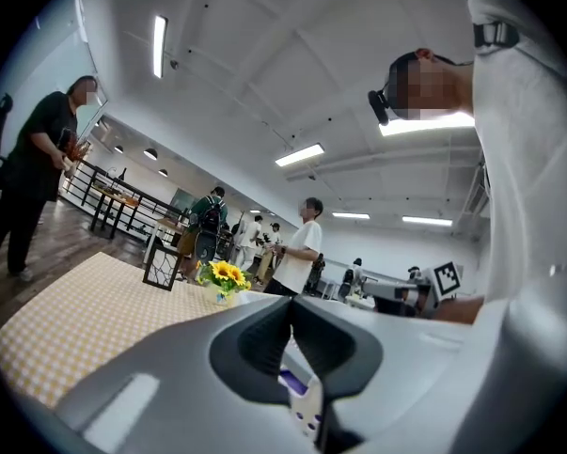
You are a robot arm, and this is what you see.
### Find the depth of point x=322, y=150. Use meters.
2.05 meters

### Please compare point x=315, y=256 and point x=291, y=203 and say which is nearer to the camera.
point x=315, y=256

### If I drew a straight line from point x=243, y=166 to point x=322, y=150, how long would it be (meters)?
2.35 meters

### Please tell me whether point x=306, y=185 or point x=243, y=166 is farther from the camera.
point x=306, y=185

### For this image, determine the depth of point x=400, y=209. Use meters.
3.31 meters

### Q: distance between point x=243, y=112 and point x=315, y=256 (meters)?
3.55 meters

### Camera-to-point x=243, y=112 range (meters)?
2.73 meters

